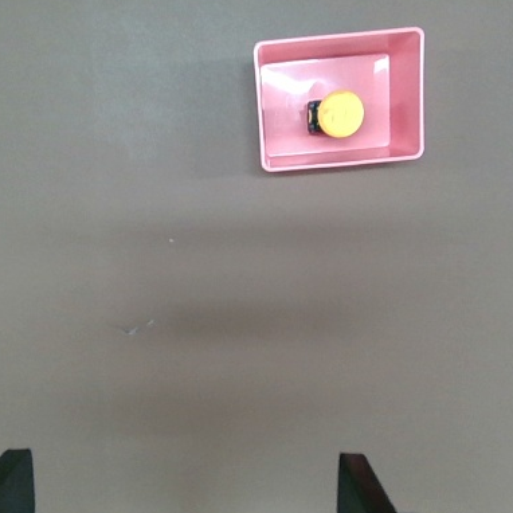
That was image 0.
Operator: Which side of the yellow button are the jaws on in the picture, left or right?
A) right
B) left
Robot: B)
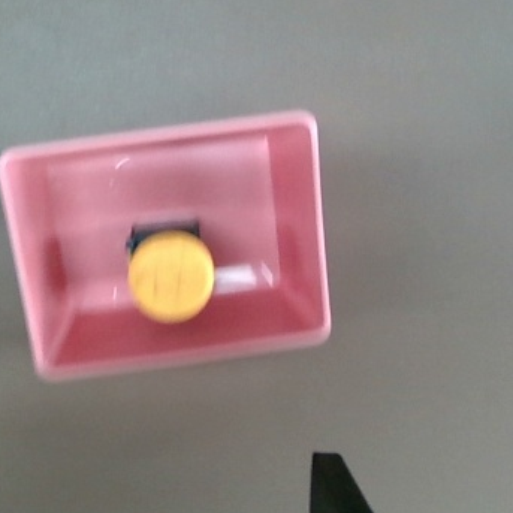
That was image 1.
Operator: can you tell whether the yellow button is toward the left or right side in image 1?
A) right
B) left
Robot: B)
